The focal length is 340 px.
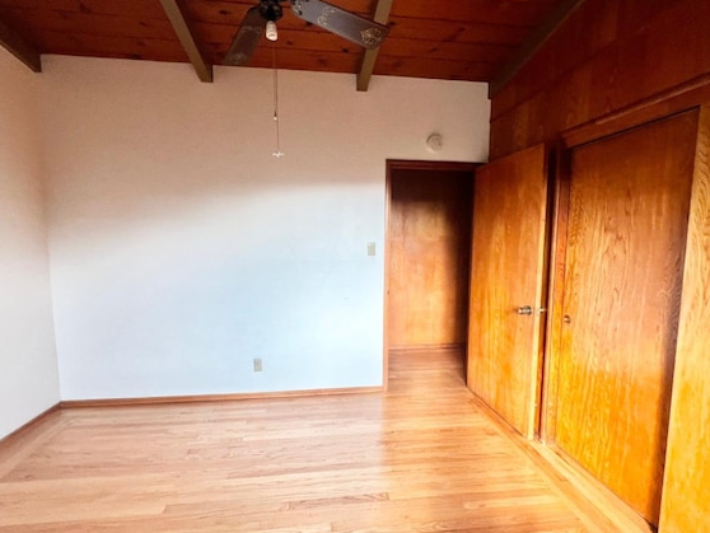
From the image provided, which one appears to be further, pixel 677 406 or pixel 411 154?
pixel 411 154

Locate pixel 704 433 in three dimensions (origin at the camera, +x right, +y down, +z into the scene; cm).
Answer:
(131, 62, 130)

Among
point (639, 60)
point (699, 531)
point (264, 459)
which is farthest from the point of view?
point (264, 459)

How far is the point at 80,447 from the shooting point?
2126 millimetres

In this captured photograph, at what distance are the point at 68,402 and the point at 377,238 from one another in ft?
8.89

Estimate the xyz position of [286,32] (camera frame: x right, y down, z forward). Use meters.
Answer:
(-0.45, -1.55, 2.26)

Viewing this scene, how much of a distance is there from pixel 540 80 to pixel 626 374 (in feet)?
6.04

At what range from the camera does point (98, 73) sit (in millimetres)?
2431

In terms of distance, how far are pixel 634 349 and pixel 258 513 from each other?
6.39 feet

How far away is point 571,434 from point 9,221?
3.72 m

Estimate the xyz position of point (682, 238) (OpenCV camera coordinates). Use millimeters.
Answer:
(1363, -116, 1448)

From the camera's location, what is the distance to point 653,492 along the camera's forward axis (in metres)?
1.58

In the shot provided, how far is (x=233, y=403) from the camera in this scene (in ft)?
8.86

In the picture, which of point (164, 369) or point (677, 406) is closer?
point (677, 406)

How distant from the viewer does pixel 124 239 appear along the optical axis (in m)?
2.55

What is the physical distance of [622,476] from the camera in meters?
1.72

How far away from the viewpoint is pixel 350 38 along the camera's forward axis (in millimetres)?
1480

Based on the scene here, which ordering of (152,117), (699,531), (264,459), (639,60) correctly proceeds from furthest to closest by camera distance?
(152,117)
(264,459)
(639,60)
(699,531)

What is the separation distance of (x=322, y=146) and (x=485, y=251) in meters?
1.51

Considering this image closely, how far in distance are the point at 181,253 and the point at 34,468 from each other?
151 cm

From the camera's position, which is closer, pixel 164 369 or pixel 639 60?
pixel 639 60

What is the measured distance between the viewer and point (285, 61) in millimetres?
2526

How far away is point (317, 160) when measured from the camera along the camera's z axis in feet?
8.82
